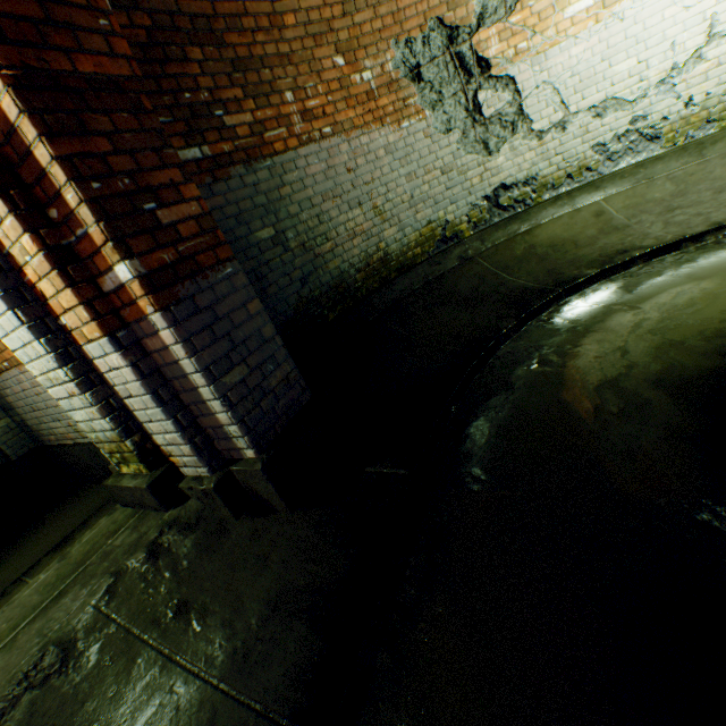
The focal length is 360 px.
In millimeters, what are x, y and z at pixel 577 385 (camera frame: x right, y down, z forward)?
(1485, 153, 2508)

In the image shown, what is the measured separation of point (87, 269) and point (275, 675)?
211 cm

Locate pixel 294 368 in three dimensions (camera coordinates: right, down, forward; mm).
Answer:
(-494, 37, 2613)

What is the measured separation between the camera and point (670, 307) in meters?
2.84

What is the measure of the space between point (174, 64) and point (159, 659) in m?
3.81

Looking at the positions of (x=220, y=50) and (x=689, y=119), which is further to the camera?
(x=689, y=119)

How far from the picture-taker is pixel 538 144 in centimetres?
457

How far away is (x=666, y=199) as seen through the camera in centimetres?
420

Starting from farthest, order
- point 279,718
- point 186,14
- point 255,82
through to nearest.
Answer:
point 255,82 → point 186,14 → point 279,718

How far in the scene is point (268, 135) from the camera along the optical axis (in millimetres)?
3387

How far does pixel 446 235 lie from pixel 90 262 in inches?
157

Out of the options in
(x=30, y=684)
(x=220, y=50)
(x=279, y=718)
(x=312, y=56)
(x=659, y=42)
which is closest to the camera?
(x=279, y=718)

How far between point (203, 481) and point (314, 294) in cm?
216

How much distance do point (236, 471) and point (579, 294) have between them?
357cm

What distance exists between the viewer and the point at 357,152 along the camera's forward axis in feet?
13.2

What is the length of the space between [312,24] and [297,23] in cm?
16

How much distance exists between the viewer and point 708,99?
161 inches

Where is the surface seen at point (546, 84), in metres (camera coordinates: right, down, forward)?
(2.17, -3.30, 4.30)

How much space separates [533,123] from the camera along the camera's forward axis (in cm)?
448

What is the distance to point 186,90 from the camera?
282cm

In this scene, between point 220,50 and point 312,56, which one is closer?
point 220,50

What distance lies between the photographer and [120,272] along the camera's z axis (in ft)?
5.99
